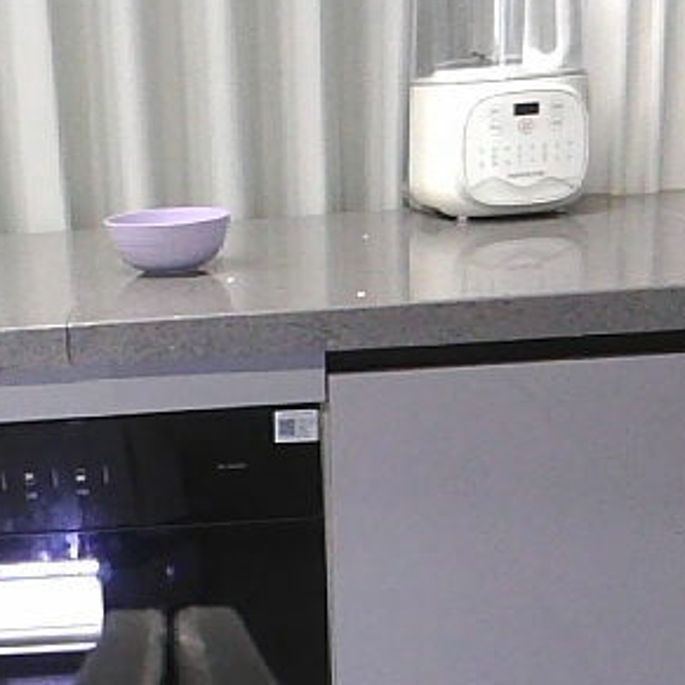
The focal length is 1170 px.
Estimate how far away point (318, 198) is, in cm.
160.5
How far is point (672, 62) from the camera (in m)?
1.542
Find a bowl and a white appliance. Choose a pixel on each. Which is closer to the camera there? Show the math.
Bowl: at (165, 241), depth ≈ 116.8 cm
White appliance: at (500, 81), depth ≈ 137.4 cm
Comparison: 116.8 < 137.4
Closer: bowl
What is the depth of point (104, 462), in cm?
105.6
